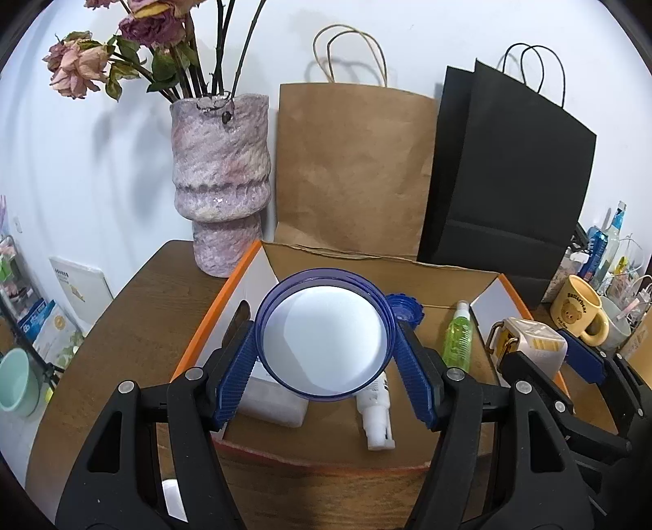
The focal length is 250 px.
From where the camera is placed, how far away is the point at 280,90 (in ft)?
0.871

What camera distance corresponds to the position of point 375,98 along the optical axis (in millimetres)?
247

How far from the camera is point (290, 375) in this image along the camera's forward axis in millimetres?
110

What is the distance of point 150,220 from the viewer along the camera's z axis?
0.411 meters

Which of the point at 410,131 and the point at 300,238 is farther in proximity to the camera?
the point at 300,238

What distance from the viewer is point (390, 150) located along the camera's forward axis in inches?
10.76

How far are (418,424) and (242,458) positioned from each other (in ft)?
0.510

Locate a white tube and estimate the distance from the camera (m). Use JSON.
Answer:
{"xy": [377, 412], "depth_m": 0.170}

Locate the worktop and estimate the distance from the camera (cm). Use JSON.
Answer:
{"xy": [135, 326], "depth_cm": 23.4}

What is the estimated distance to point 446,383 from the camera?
7.0 cm

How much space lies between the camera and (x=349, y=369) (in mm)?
111

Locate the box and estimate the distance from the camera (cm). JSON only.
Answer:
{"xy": [261, 265], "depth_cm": 28.4}

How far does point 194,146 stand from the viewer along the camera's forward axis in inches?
8.65

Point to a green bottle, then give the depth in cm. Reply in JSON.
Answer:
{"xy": [457, 338], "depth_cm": 23.5}

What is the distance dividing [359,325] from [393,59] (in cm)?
34.3

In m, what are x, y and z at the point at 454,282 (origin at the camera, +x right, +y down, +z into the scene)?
(0.168, 0.031, 0.293)

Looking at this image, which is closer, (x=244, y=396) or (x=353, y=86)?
(x=244, y=396)

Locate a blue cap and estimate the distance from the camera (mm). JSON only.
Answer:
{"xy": [404, 304], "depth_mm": 290}

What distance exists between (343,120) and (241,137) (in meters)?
0.122

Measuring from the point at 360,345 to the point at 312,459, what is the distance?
0.124 metres

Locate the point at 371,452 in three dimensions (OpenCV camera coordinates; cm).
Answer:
(3.9, 16.0, 15.9)

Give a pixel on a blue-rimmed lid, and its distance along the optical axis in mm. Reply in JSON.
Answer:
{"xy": [324, 338], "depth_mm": 119}

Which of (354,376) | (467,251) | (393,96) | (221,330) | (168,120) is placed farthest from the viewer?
(168,120)
